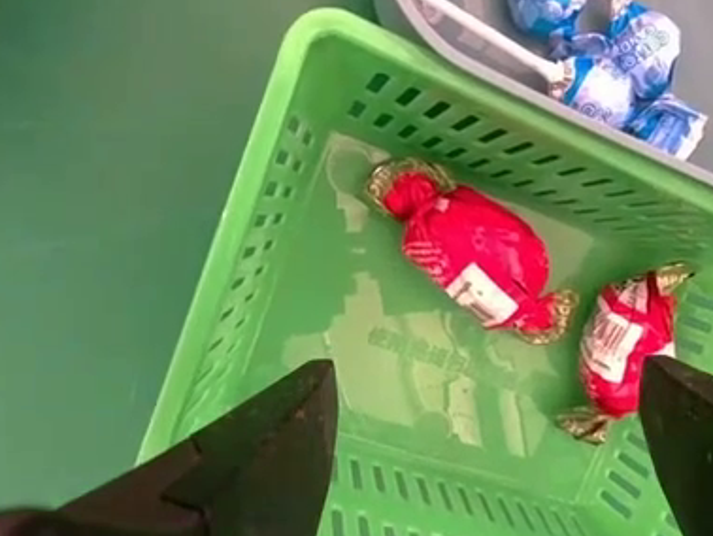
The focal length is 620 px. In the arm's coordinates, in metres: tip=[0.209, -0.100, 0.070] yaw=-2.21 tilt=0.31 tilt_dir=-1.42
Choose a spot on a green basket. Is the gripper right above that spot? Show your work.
Green basket: pixel (278, 312)
Going straight down, the gripper lands at: (407, 318)
Offset right in the picture ≈ -0.037 m
Offset up in the picture ≈ 0.003 m
Picture right, in the arm's axes = (cos(yaw), sin(yaw)) = (cos(-2.21), sin(-2.21)) = (-0.597, -0.803)
Picture up, in the arm's axes = (-sin(yaw), cos(yaw)) = (0.803, -0.597)
Move = offset right × picture right + offset up × picture up = -0.037 × (-0.597, -0.803) + 0.003 × (0.803, -0.597) = (0.024, 0.028) m
Target = tip + move = (0.209, -0.100) + (0.024, 0.028) = (0.233, -0.072) m
Distance to move = √(0.024² + 0.028²) = 0.037 m
Lined up (within 0.02 m)? 0.037 ≥ 0.02, so no
